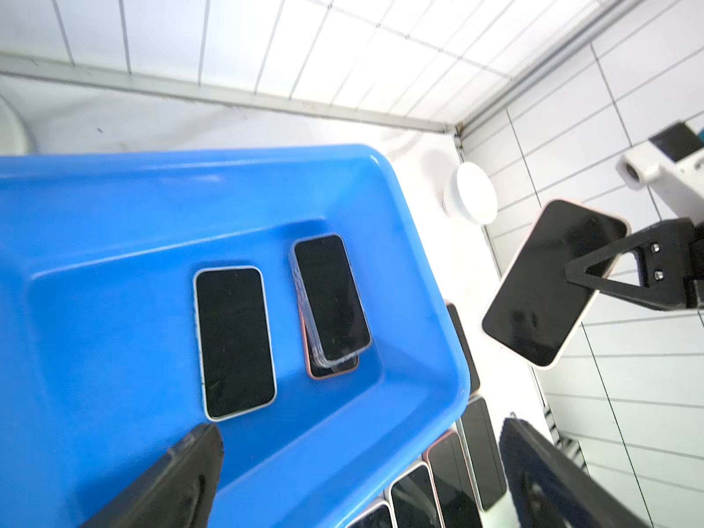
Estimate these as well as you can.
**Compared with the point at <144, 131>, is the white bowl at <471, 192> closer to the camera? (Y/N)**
N.

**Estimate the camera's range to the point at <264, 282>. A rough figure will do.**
37 centimeters.

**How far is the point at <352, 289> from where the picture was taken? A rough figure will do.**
That's 40 centimeters.

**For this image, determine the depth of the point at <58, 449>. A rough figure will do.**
Its depth is about 24 centimeters.

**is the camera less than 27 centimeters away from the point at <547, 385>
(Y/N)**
N.

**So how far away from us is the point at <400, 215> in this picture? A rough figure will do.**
Depth: 35 centimeters.

